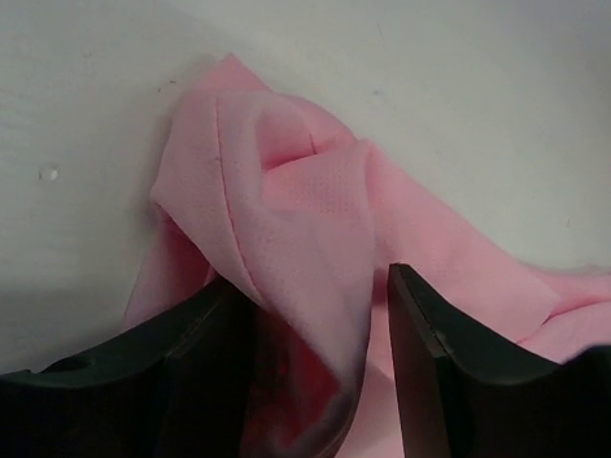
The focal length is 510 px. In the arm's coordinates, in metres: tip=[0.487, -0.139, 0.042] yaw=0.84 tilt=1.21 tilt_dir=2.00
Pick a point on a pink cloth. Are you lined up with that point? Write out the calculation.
Pink cloth: pixel (279, 204)
Where the gripper would land if lowered vertically: (323, 273)
Gap right in the picture ≈ -0.019 m
Gap up in the picture ≈ 0.018 m
Picture right, in the arm's axes = (cos(yaw), sin(yaw)) = (cos(0.84), sin(0.84)) = (0.667, 0.745)
Picture up, in the arm's axes = (-sin(yaw), cos(yaw)) = (-0.745, 0.667)
Move = gap right · picture right + gap up · picture up = -0.019 · (0.667, 0.745) + 0.018 · (-0.745, 0.667) = (-0.026, -0.002) m
New position = tip + move = (0.487, -0.139) + (-0.026, -0.002) = (0.461, -0.141) m
Length of the move = √((-0.026)² + (-0.002)²) = 0.026 m
Lined up (within 0.02 m)? 0.026 ≥ 0.02, so no
